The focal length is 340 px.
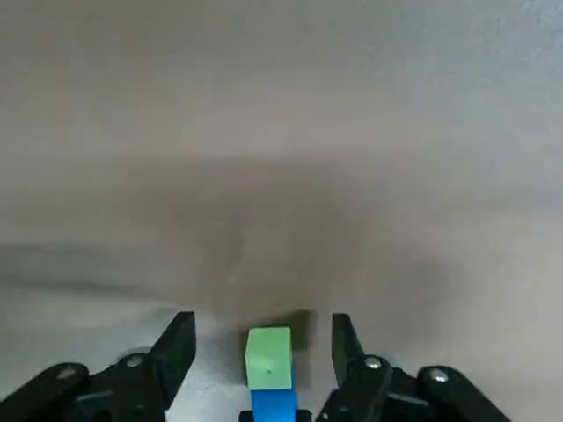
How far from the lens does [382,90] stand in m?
0.136

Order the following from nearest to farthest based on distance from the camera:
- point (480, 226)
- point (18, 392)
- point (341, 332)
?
point (18, 392), point (341, 332), point (480, 226)

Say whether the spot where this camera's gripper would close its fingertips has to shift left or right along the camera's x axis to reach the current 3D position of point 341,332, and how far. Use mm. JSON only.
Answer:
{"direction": "right", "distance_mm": 30}

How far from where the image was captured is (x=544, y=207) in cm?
14.6

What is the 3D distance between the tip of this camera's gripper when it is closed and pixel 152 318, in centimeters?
5.5

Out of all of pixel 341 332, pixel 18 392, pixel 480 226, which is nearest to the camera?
pixel 18 392

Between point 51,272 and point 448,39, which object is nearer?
point 448,39

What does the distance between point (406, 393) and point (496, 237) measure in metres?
0.089

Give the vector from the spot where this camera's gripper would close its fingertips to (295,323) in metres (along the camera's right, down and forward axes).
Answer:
(0.014, 0.000, 0.006)

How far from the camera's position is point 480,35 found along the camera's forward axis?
13.0cm

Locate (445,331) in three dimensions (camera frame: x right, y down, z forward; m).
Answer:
(0.077, 0.055, 0.161)

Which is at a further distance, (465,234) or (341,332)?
(465,234)

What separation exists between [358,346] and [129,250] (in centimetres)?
10.7

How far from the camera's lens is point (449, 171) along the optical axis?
143 mm

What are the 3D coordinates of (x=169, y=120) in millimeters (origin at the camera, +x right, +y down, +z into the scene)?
(-47, -39, 140)

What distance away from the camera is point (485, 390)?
16.8 centimetres

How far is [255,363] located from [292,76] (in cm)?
11.9

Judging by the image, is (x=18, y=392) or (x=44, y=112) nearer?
(x=18, y=392)

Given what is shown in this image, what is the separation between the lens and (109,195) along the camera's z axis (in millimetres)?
148

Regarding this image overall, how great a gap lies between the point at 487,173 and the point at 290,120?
86 mm

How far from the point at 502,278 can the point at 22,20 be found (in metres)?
0.227

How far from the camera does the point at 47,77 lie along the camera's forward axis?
0.449ft

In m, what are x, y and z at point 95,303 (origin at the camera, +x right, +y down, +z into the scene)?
(-0.089, 0.042, 0.162)

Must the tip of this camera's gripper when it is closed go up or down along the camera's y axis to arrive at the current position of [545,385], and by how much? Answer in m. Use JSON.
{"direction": "down", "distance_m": 0.033}

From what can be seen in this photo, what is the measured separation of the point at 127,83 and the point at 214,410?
0.161 m

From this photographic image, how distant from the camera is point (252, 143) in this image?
0.465ft

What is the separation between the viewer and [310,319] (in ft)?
0.529
